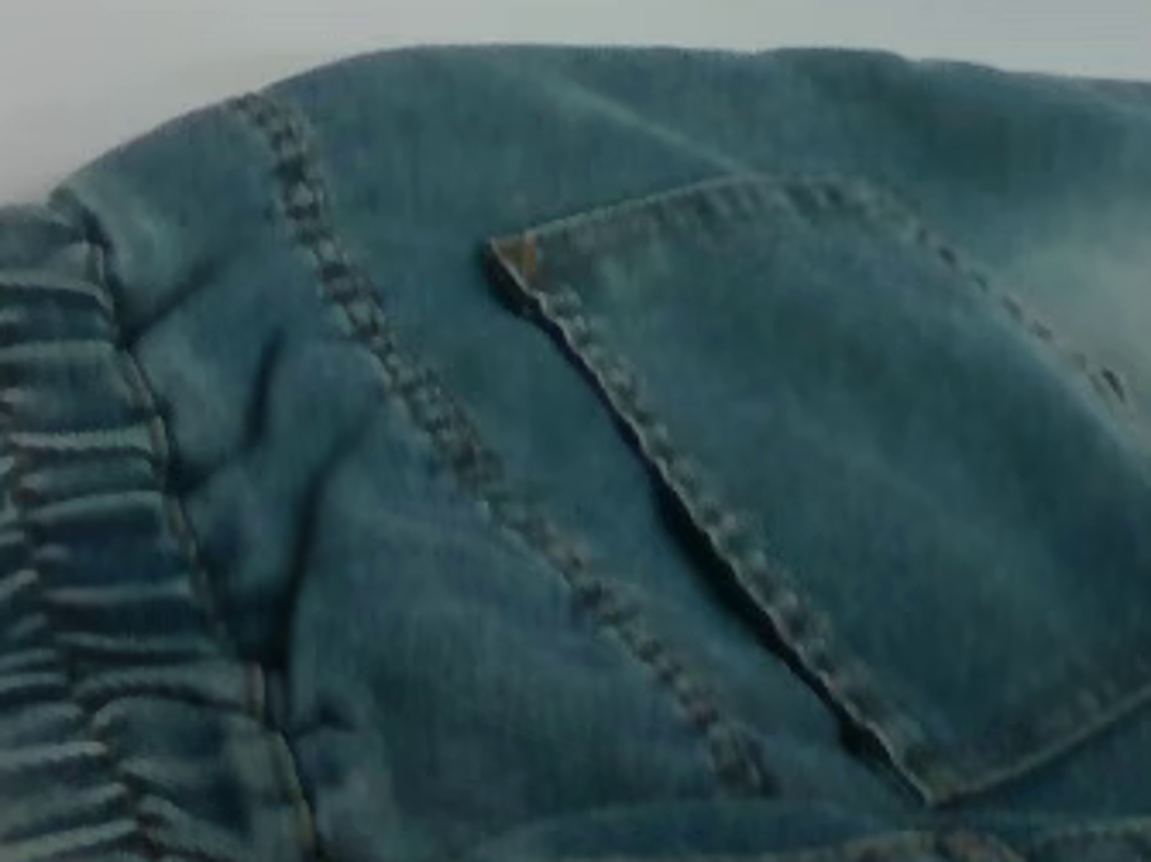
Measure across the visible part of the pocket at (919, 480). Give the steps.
Real size ≈ 14.4 cm
Edges: (709, 185), (1097, 730)
Size in the image = √((1097 - 709)² + (730 - 185)²) = 669 px
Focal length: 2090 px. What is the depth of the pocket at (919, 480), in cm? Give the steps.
Depth = focal length × real size / size in the image = 2090 × 14.4 / 669 = 45.0 cm
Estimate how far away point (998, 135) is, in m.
0.546
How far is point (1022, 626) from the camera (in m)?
0.428
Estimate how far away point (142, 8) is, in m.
0.461
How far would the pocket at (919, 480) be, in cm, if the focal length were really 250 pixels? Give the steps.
Depth = focal length × real size / size in the image = 250 × 14.4 / 669 = 5.4 cm
